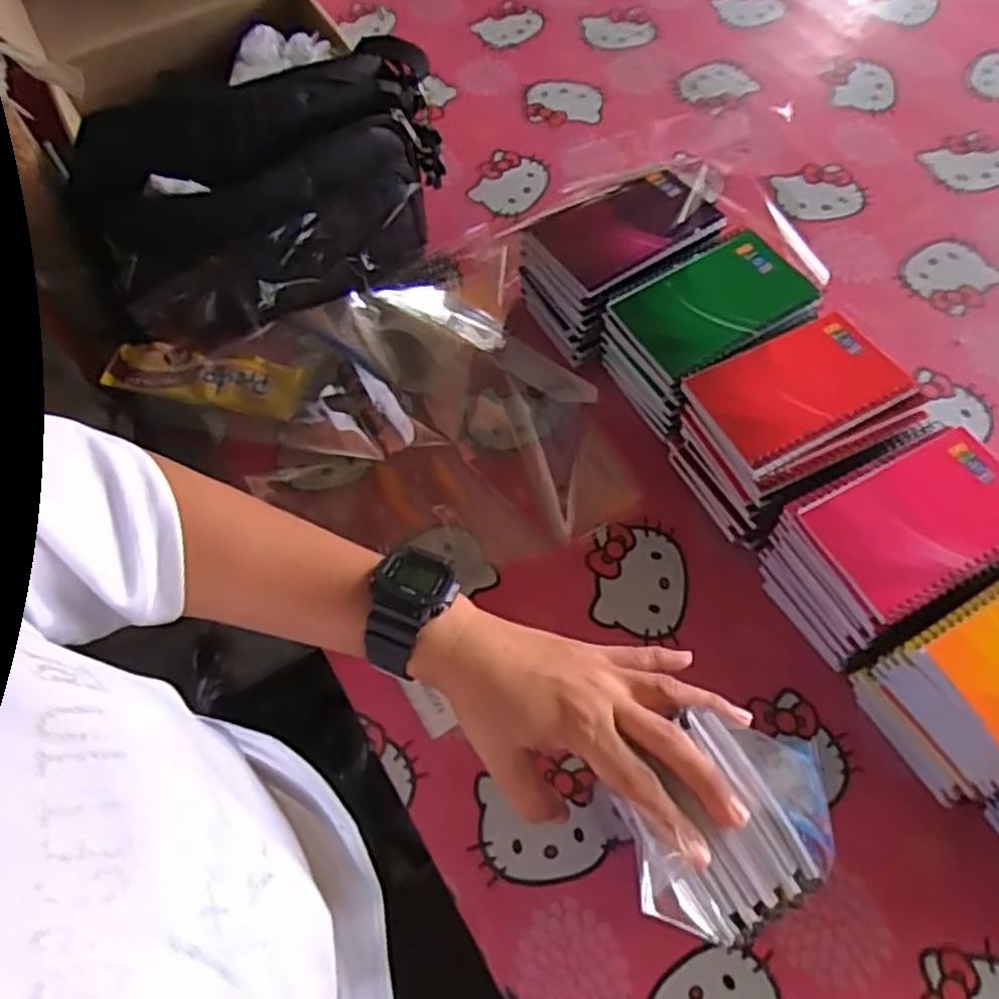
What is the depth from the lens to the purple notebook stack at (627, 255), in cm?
60.9
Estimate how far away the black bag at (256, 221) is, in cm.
60.0
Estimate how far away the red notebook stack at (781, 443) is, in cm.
53.3
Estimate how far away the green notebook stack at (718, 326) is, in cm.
57.3
